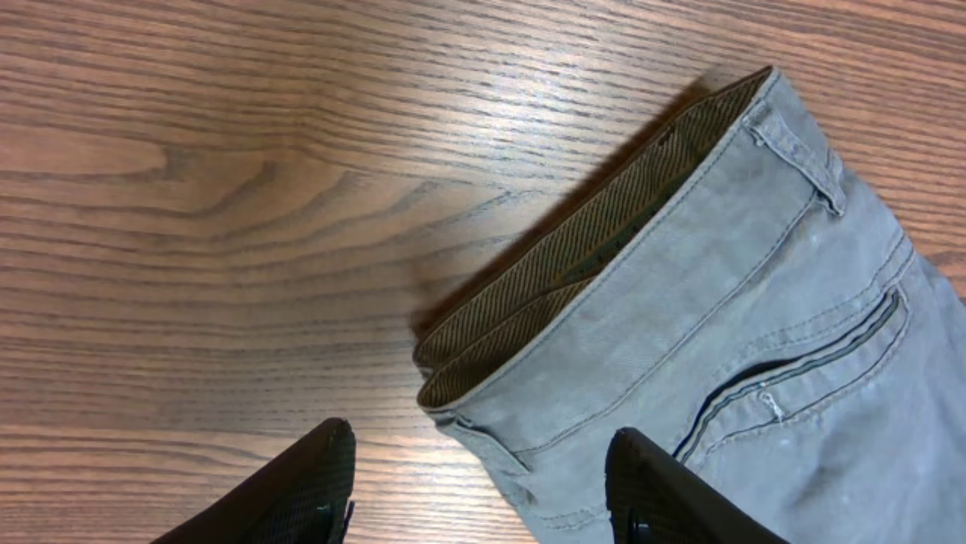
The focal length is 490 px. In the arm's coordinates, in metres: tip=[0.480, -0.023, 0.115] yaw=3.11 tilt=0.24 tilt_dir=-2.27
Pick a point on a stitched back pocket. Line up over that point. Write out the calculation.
Stitched back pocket: pixel (782, 387)
Going straight down, the gripper lands at: (440, 278)
Error right in the image ≈ 0.163 m
Error up in the image ≈ -0.057 m
Image right, in the arm's axes = (cos(yaw), sin(yaw)) = (cos(3.11), sin(3.11)) = (-1.000, 0.032)
Image up, in the arm's axes = (-sin(yaw), cos(yaw)) = (-0.032, -1.000)
Move = error right * image right + error up * image up = 0.163 * (-1.000, 0.032) + (-0.057) * (-0.032, -1.000) = (-0.161, 0.062) m
Target = tip + move = (0.480, -0.023) + (-0.161, 0.062) = (0.319, 0.039) m
Length of the move = sqrt((-0.161)^2 + 0.062^2) = 0.173 m
Lined up before moving (within 0.02 m)? 0.173 >= 0.02, so no
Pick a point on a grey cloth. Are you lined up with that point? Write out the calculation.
Grey cloth: pixel (726, 316)
Going straight down, the gripper lands at: (440, 278)
Error right in the image ≈ 0.122 m
Error up in the image ≈ -0.015 m
Image right, in the arm's axes = (cos(yaw), sin(yaw)) = (cos(3.11), sin(3.11)) = (-1.000, 0.032)
Image up, in the arm's axes = (-sin(yaw), cos(yaw)) = (-0.032, -1.000)
Move = error right * image right + error up * image up = 0.122 * (-1.000, 0.032) + (-0.015) * (-0.032, -1.000) = (-0.122, 0.019) m
Target = tip + move = (0.480, -0.023) + (-0.122, 0.019) = (0.358, -0.004) m
Length of the move = sqrt((-0.122)^2 + 0.019^2) = 0.123 m
Lined up (within 0.02 m)? 0.123 >= 0.02, so no
